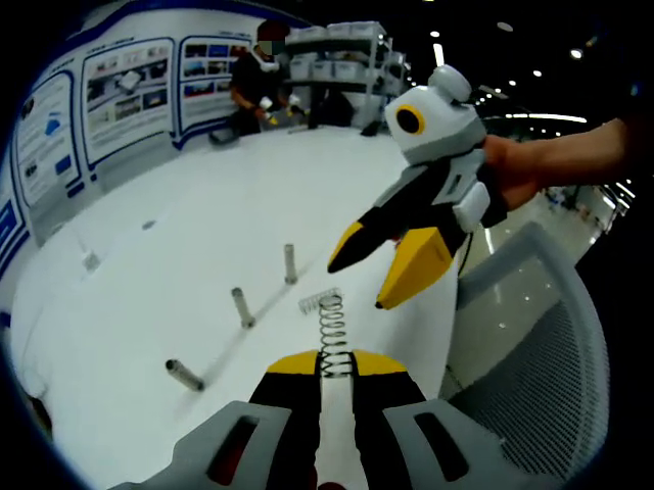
Is pixel 216,105 more remote from the camera than pixel 217,281?
1) No
2) Yes
2) Yes
Can you tell how far pixel 199,277 is from the camera?
1) 13cm
2) 27cm
2) 27cm
Which is closer: pixel 155,293, pixel 336,140?
1) pixel 155,293
2) pixel 336,140
1) pixel 155,293
Any idea how far pixel 217,281 is from pixel 230,321?
1) 7cm
2) 5cm
3) 3cm
1) 7cm
Pixel 230,321 closer than pixel 500,319?
1) Yes
2) No
1) Yes
